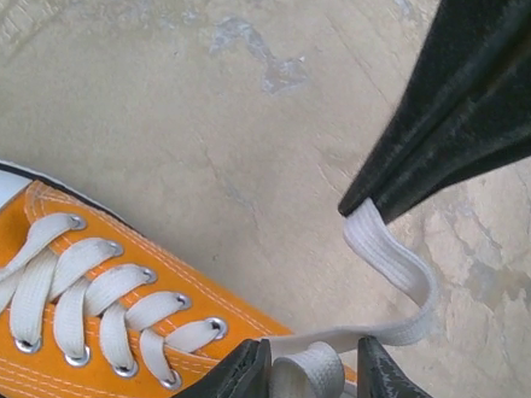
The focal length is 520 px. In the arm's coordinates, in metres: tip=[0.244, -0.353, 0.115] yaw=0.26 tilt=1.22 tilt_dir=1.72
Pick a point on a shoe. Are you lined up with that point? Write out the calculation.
Shoe: pixel (42, 314)
Where the gripper would land if lowered vertically: (312, 351)
Gap right in the picture ≈ -0.081 m
Gap up in the picture ≈ 0.017 m
Picture right, in the arm's axes = (cos(yaw), sin(yaw)) = (cos(0.26), sin(0.26)) = (0.966, 0.257)
Picture up, in the arm's axes = (-sin(yaw), cos(yaw)) = (-0.257, 0.966)
Move = gap right * picture right + gap up * picture up = -0.081 * (0.966, 0.257) + 0.017 * (-0.257, 0.966) = (-0.083, -0.004) m
Target = tip + move = (0.244, -0.353) + (-0.083, -0.004) = (0.161, -0.357) m
Length of the move = sqrt((-0.083)^2 + (-0.004)^2) = 0.083 m
Lined up (within 0.02 m)? 0.083 >= 0.02, so no
